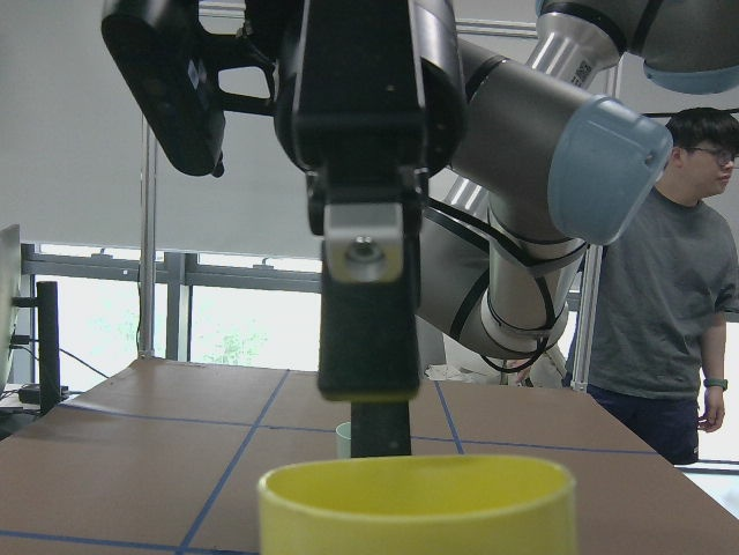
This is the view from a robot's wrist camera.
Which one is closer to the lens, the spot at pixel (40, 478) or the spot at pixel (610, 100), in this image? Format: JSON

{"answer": "spot at pixel (610, 100)"}

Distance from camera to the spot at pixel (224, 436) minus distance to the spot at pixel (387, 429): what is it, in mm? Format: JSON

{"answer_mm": 859}

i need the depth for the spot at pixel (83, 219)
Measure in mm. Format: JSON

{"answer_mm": 2612}

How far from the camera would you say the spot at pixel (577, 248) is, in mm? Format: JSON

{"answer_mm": 381}

